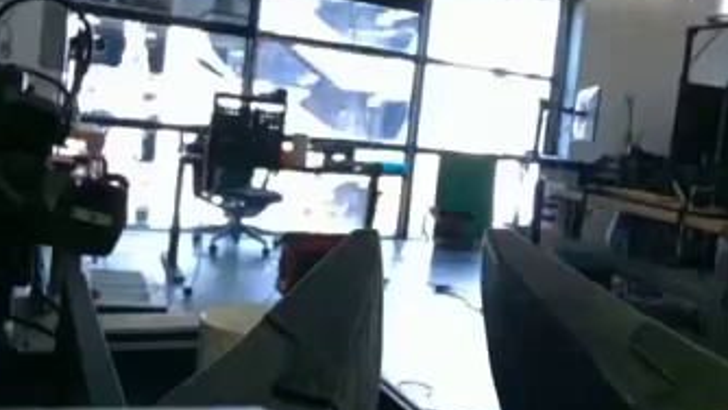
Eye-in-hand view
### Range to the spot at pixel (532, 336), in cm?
8.5 cm.

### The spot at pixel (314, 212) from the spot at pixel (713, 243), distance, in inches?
89.7 in.

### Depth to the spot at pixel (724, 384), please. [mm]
64 mm.

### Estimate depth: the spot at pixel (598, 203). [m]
3.130 m.

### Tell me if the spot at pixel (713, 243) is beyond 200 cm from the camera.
Yep.

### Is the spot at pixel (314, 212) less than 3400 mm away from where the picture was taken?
Nope.

